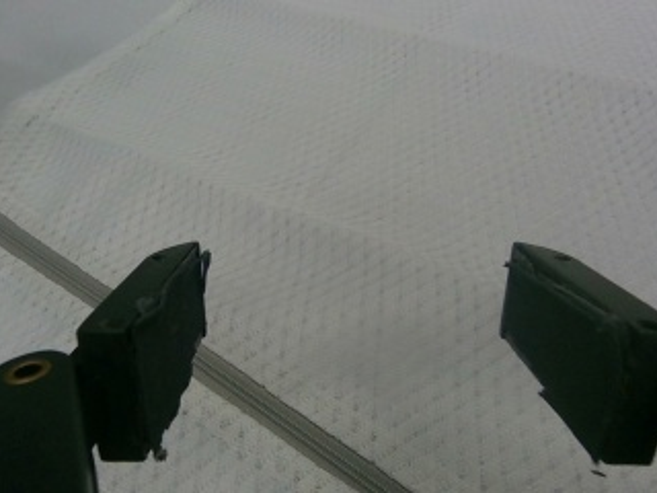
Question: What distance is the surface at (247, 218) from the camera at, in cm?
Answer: 20.5 cm

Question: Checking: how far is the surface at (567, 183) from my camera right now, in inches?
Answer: 8.1 in

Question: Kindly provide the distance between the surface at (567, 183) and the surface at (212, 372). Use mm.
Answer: 175 mm

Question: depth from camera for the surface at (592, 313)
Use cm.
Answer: 7.3 cm

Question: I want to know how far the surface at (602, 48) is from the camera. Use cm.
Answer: 25.9 cm

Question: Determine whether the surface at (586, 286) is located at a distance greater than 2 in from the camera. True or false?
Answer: true

